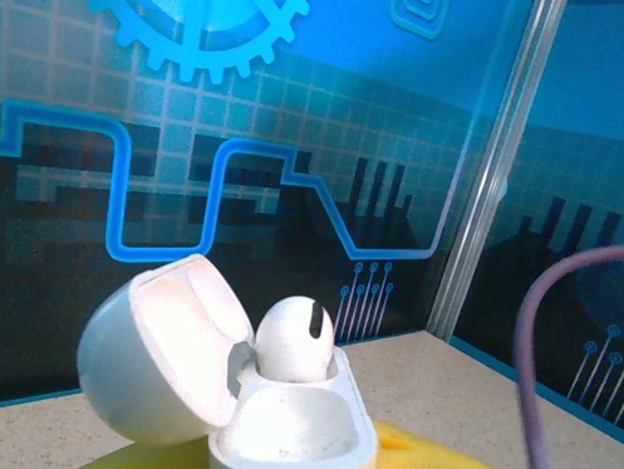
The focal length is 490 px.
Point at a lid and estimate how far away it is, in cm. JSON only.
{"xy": [157, 343], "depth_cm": 5.3}
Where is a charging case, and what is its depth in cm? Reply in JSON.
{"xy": [168, 375], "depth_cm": 5.1}
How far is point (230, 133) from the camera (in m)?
0.57
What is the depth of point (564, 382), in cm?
80.6
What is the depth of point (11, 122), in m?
0.43
